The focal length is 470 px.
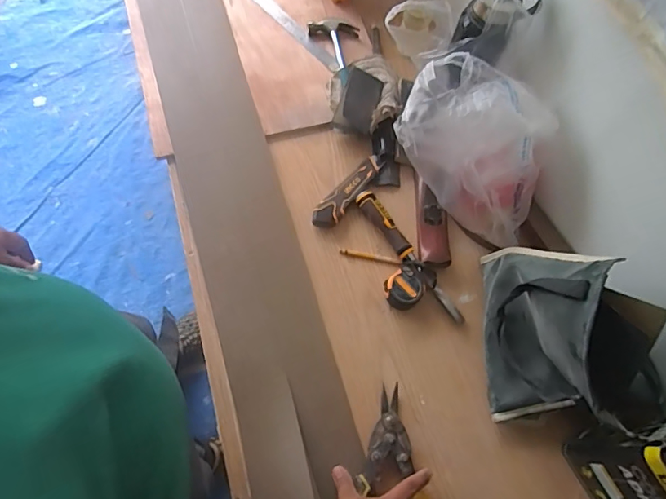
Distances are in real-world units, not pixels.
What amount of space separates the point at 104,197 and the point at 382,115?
1046mm

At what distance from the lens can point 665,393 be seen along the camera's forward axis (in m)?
0.612

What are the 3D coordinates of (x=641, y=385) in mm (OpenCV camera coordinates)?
(412, 181, 627)

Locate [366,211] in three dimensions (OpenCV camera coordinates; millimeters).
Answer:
(57, -65, 808)

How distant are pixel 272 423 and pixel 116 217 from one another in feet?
3.341

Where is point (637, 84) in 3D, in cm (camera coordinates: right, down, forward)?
(37.4, -20.3, 57.6)

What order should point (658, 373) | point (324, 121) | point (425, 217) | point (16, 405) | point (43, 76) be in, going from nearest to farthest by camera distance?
1. point (16, 405)
2. point (658, 373)
3. point (425, 217)
4. point (324, 121)
5. point (43, 76)

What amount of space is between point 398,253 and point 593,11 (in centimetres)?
42.7

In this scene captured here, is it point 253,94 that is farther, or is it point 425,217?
point 253,94

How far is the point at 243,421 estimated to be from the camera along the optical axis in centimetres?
72.0

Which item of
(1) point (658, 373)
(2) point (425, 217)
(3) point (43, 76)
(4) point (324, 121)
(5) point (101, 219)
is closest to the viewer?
(1) point (658, 373)

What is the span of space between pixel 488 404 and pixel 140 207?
3.918 ft

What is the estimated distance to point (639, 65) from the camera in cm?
56.6

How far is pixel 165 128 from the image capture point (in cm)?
86.0

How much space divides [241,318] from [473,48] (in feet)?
1.805

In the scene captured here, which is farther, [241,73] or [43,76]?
[43,76]

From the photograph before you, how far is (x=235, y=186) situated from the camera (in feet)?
2.733

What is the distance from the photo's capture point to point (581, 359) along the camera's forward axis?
22.60 inches

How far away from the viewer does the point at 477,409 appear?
70.6cm

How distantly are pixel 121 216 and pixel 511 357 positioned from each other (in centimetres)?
123.5

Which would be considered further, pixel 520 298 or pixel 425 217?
pixel 425 217

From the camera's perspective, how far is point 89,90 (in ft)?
5.347

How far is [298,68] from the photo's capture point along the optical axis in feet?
2.994
